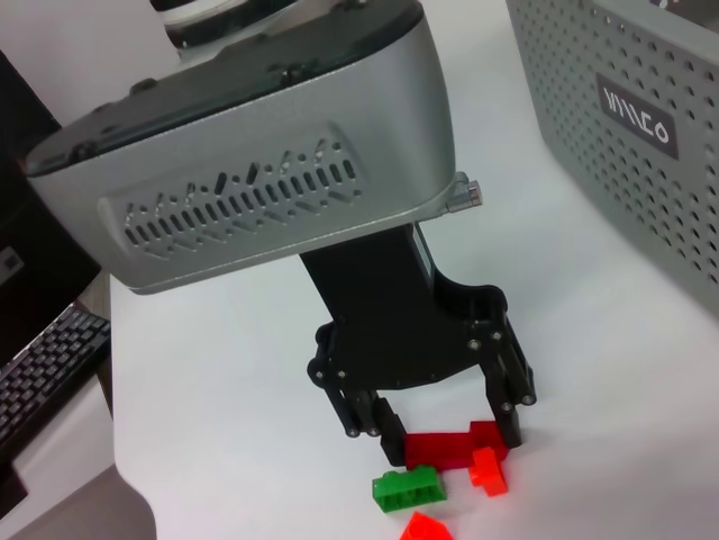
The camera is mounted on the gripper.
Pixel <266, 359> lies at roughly 16.3 inches from the camera.
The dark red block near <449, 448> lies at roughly 12.5 inches from the camera.
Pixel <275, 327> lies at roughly 17.0 inches from the camera.
